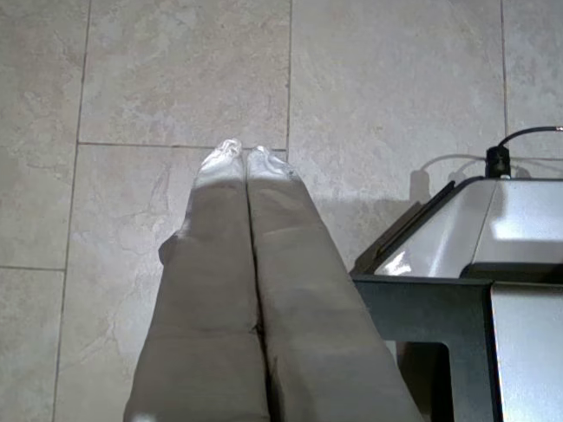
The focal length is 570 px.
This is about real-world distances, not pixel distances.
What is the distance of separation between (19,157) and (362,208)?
0.550m

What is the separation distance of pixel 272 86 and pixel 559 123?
1.447 feet

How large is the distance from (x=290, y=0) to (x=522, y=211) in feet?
1.665

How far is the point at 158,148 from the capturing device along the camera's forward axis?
88.6 centimetres

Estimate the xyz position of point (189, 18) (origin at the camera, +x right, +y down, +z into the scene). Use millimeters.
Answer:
(-154, -319, 918)

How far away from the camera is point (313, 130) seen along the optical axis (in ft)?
2.980

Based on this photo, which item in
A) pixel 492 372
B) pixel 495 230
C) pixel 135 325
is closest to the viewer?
pixel 492 372

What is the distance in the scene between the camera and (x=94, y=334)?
83.7cm

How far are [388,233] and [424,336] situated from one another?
0.468m

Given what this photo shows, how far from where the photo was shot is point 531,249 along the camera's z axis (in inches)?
25.63

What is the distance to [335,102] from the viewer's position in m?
0.918

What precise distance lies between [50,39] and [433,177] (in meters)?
0.654

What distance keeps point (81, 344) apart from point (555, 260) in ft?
2.084

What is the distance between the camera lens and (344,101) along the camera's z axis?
919mm

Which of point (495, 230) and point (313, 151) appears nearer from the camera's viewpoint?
point (495, 230)

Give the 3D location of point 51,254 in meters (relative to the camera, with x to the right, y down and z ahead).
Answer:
(-0.363, 0.068, 0.850)

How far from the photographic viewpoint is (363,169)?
0.906m

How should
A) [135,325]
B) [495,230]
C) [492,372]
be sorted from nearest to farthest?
[492,372], [495,230], [135,325]

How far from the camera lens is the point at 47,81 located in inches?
34.77

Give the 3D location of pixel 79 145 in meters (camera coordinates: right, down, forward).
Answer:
(-0.327, -0.108, 0.877)

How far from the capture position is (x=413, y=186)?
90.8cm

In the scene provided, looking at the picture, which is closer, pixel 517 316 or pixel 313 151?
pixel 517 316

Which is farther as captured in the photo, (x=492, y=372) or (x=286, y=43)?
(x=286, y=43)
